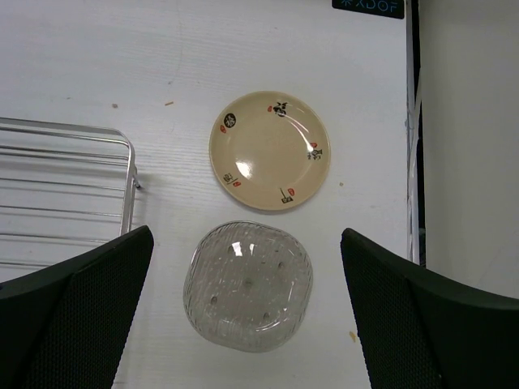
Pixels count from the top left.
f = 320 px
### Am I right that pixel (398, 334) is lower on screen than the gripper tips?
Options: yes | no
yes

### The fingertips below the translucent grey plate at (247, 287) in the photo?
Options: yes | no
no

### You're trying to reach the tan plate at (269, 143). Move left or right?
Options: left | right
right

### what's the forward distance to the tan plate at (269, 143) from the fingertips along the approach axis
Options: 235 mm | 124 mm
235 mm

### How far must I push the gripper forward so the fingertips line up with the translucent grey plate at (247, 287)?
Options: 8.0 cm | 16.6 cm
8.0 cm

